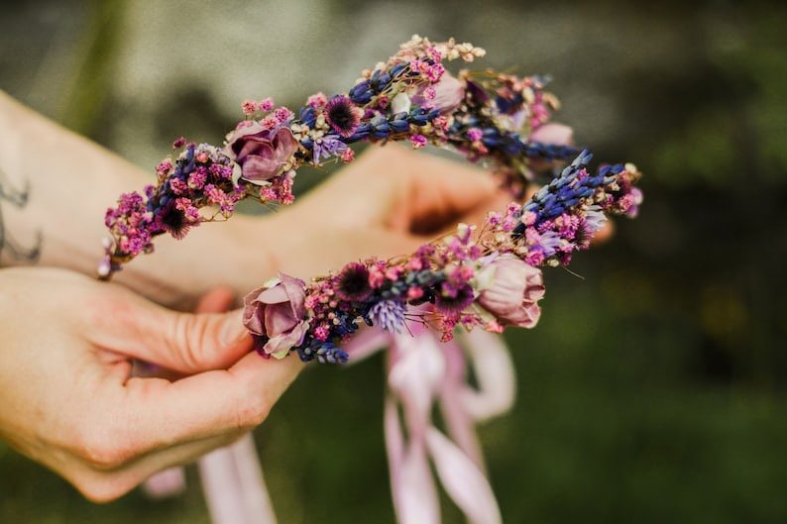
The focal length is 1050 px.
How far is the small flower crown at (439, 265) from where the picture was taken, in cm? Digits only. 40.8
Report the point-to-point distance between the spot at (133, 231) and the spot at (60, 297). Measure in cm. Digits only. 5.4
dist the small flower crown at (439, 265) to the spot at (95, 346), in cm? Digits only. 16.5
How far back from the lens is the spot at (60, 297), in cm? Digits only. 47.0
